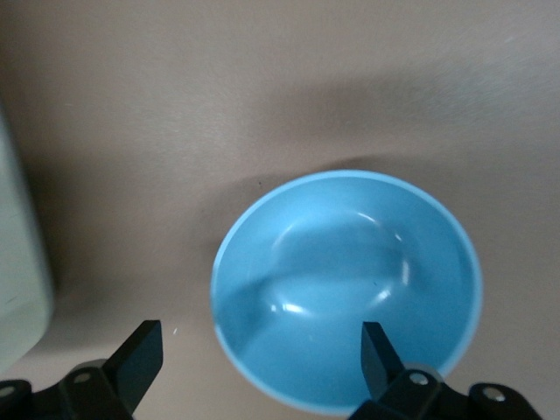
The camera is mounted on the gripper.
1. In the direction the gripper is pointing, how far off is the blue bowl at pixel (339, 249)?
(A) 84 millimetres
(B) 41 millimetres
(B)
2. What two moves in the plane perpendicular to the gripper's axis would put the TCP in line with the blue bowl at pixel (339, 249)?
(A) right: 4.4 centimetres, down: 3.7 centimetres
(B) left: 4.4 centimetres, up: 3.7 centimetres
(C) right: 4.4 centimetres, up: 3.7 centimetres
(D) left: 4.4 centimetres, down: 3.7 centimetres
(C)
